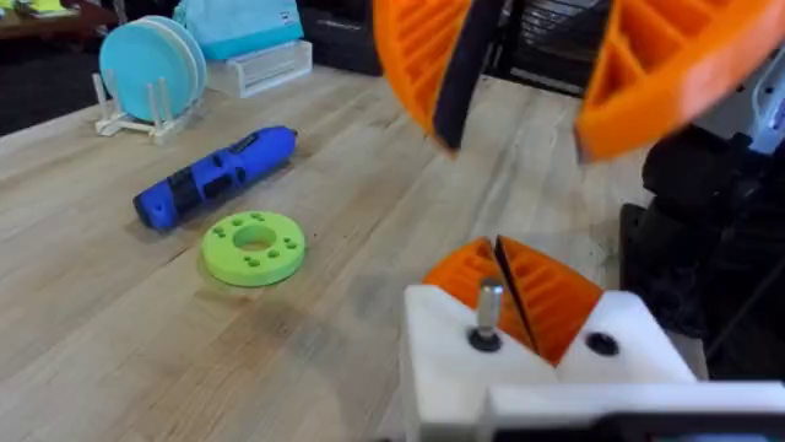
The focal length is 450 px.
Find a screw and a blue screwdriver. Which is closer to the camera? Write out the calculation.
Screw: at (488, 307), depth ≈ 14.0 cm
Blue screwdriver: at (215, 178), depth ≈ 44.9 cm
Comparison: 14.0 < 44.9
Closer: screw
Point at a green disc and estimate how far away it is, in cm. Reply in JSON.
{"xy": [252, 246], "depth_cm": 41.4}
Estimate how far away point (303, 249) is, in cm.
40.2
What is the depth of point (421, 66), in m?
0.129
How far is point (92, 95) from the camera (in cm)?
258.4
